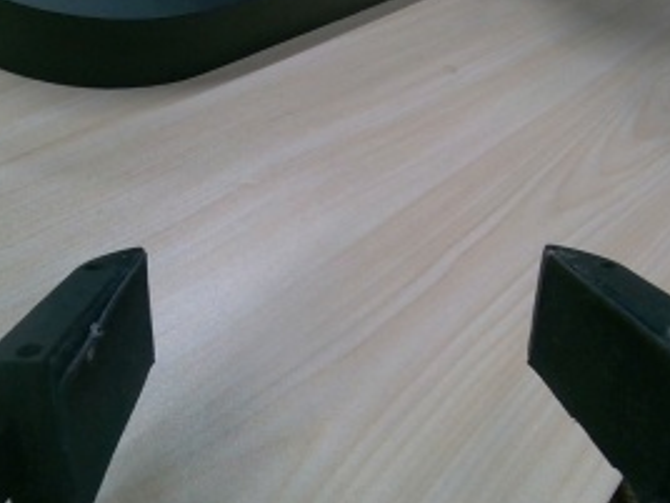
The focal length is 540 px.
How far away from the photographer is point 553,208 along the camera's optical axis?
0.748 feet

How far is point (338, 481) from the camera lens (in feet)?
0.474

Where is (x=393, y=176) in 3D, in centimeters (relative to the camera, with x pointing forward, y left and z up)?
(20.9, -2.2, 2.9)

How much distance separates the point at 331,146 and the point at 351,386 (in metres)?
0.093

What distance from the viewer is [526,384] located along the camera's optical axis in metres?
0.180

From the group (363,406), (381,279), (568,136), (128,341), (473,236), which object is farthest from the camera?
(568,136)

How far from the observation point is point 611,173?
0.830ft

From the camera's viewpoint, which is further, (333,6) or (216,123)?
(333,6)

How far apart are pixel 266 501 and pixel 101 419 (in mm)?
76

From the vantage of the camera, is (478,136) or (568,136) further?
(568,136)

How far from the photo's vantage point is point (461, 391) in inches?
6.71

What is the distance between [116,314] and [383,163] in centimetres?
14.9

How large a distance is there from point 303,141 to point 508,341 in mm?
101

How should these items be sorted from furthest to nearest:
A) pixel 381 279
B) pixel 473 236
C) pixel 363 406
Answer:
pixel 473 236 → pixel 381 279 → pixel 363 406

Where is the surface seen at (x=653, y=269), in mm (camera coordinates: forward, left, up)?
(228, -127, -7)

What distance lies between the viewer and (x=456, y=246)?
201mm

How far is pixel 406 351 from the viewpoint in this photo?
0.171m

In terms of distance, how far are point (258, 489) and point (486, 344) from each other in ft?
0.288

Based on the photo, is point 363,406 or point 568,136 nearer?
point 363,406

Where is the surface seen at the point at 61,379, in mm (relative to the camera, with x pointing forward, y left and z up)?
(62, 32, -15)

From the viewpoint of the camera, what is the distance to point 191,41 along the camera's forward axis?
18.9 cm

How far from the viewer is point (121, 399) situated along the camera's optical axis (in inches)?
3.14

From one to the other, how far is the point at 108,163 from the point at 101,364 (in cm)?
11.6
